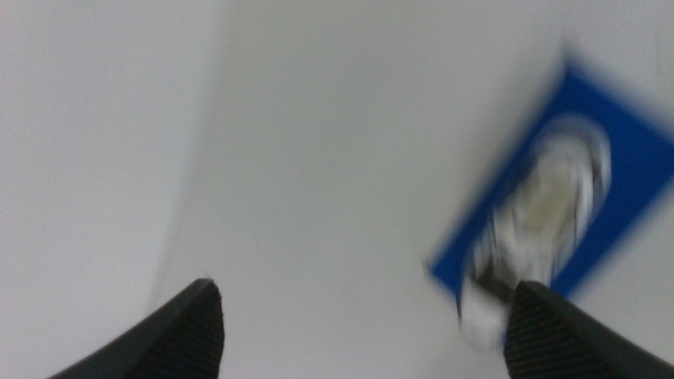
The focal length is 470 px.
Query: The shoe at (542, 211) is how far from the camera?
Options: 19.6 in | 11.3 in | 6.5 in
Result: 11.3 in
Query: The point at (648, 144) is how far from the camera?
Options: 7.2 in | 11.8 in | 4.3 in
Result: 11.8 in
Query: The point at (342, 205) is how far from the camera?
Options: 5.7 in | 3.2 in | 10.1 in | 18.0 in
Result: 18.0 in
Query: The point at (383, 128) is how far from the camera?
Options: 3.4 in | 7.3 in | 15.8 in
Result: 15.8 in
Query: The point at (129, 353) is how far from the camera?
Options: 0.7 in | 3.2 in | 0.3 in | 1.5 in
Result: 3.2 in
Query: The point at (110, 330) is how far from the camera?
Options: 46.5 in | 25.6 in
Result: 25.6 in
